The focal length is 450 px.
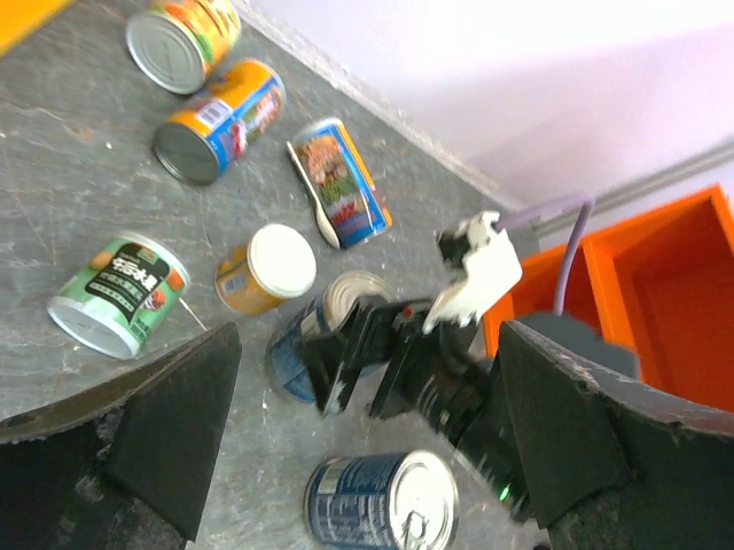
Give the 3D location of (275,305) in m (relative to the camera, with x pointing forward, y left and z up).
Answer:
(0.399, 0.087, -0.028)

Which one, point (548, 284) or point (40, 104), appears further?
point (548, 284)

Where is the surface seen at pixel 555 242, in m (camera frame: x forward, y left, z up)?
(1.009, -0.411, 0.073)

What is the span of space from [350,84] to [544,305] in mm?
478

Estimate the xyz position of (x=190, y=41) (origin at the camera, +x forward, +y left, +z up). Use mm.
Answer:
(399, 165, 210)

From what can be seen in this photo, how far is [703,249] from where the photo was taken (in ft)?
2.11

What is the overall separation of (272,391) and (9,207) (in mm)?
252

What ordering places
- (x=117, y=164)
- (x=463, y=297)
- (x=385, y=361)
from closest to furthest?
(x=463, y=297) → (x=385, y=361) → (x=117, y=164)

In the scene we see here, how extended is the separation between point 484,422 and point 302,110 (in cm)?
46.4

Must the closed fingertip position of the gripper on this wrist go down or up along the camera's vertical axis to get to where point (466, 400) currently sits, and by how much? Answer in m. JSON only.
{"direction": "down", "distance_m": 0.059}

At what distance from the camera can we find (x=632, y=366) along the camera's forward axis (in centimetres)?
20.7

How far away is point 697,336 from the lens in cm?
67.6

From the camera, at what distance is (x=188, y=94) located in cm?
46.3

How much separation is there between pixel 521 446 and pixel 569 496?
3.2cm

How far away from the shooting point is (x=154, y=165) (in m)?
0.41

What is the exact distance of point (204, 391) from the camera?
119mm

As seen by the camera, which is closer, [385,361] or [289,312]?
[385,361]

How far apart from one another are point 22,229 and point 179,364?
1.001 feet

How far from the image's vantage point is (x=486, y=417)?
26.6 cm

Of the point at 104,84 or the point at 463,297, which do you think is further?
the point at 104,84

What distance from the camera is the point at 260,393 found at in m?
0.41

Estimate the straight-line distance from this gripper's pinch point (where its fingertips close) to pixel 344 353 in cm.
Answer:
15.8

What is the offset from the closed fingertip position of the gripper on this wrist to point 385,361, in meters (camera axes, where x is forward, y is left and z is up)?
(0.166, -0.011, -0.042)

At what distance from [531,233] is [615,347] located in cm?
81.5

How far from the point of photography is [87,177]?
0.37 metres

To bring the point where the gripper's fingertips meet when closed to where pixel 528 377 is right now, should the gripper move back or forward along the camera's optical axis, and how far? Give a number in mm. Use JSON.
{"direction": "back", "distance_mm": 30}

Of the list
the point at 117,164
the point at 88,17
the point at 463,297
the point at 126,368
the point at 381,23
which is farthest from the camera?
the point at 381,23
